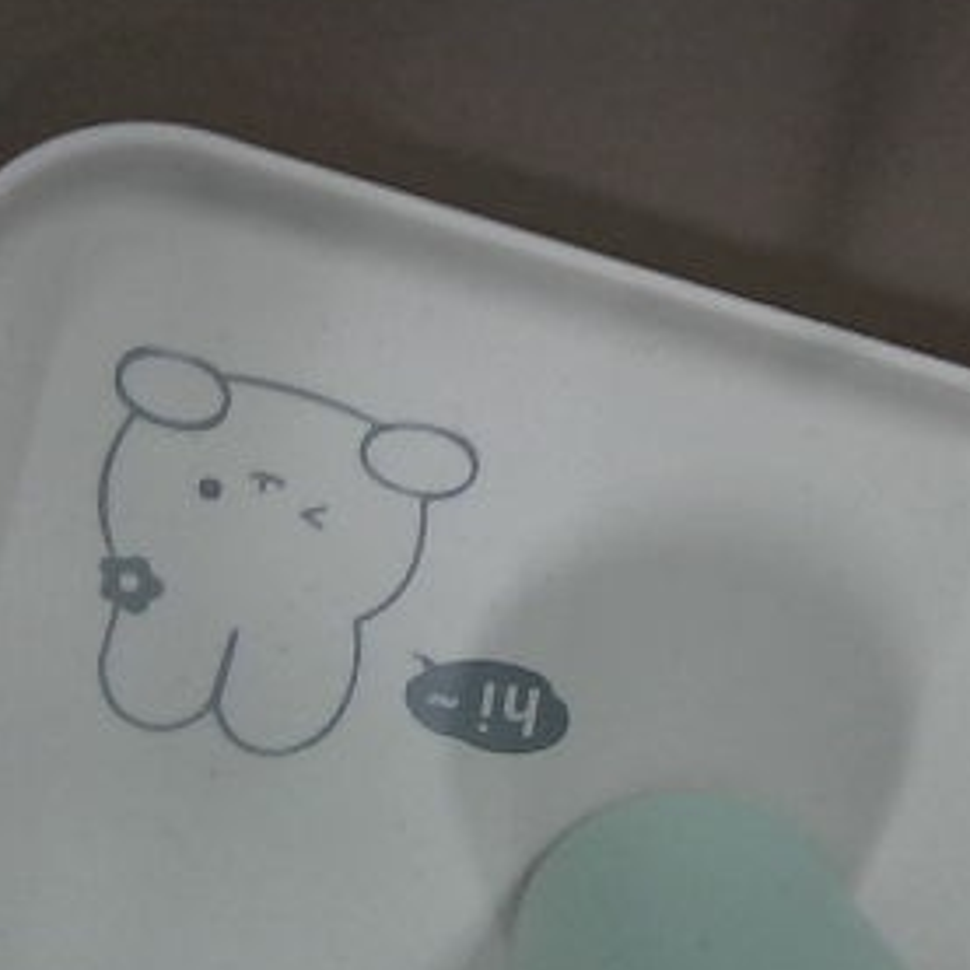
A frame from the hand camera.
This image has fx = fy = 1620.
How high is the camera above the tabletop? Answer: 258 mm
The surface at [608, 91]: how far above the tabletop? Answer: 0 mm
